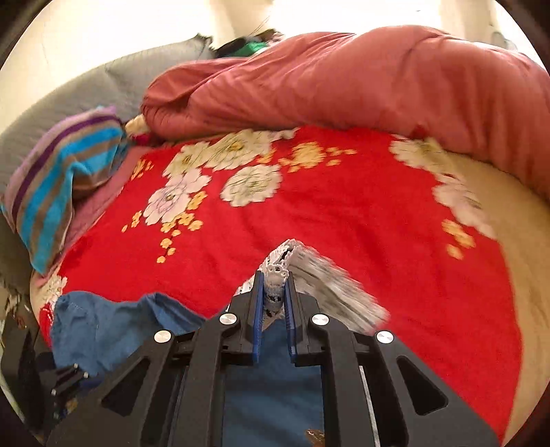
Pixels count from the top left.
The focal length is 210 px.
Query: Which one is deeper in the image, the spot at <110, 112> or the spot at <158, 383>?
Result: The spot at <110, 112>
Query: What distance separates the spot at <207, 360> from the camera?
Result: Approximately 5.5 centimetres
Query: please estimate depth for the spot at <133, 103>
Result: Approximately 85.0 centimetres
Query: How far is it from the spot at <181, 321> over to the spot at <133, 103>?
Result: Approximately 123.3 centimetres
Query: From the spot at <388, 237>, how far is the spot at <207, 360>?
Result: Approximately 23.6 centimetres
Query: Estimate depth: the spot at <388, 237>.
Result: Approximately 22.9 centimetres
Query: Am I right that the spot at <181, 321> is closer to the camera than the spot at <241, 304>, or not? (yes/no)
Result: No
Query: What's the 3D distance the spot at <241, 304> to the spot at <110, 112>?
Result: Approximately 93.1 centimetres
